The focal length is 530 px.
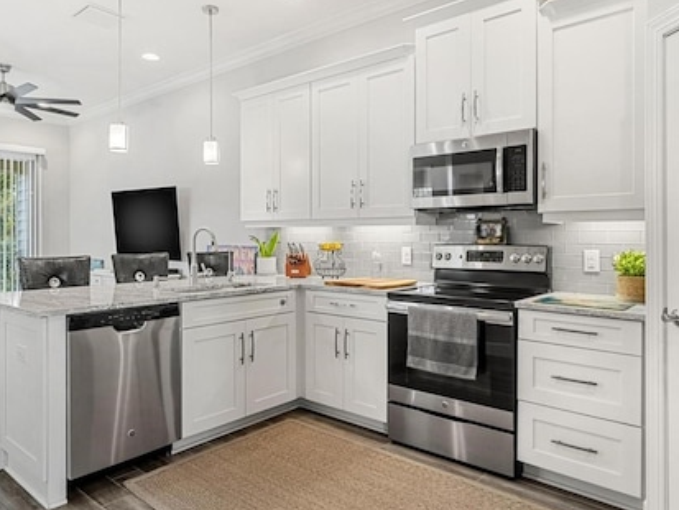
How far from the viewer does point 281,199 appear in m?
4.30

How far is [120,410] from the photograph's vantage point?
2.77 meters

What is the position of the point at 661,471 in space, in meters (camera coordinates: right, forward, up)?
(1.32, 2.30, -0.88)

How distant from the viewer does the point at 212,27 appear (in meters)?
4.32

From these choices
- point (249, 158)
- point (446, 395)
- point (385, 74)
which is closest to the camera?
point (446, 395)

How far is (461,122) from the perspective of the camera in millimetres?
3208

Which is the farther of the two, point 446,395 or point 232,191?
point 232,191

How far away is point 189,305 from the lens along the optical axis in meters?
3.07

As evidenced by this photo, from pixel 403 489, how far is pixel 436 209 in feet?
5.29

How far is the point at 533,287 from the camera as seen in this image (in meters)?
3.23

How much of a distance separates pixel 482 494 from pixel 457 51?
2.47 metres

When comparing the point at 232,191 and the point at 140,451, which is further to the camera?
the point at 232,191

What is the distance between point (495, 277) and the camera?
3350 mm

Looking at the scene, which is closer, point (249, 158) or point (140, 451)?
point (140, 451)

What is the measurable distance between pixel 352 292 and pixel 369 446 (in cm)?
94

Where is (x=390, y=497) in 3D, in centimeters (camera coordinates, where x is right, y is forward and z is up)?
(24, 264, -117)

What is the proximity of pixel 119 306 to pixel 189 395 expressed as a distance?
740mm

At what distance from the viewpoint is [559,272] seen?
10.5ft

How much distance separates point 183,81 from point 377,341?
3.86 metres

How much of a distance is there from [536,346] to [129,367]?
6.96 feet

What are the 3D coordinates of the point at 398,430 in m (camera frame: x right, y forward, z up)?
(0.35, 3.27, -1.05)

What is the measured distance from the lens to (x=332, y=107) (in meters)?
3.89

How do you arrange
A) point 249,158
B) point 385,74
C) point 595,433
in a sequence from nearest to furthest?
point 595,433, point 385,74, point 249,158
